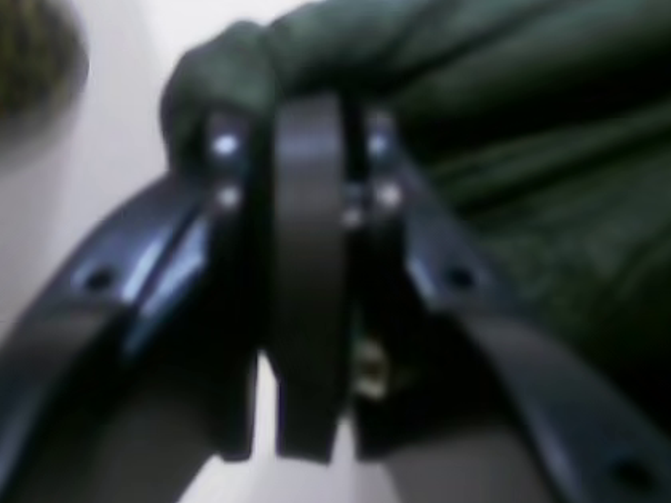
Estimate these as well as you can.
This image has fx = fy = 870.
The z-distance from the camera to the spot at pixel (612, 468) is 6.5 centimeters.
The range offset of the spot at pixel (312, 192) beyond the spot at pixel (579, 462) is 3.3 centimeters.
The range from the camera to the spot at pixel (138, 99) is 40.2 centimeters.
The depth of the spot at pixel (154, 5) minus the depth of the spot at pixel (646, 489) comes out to 34.8 centimeters.
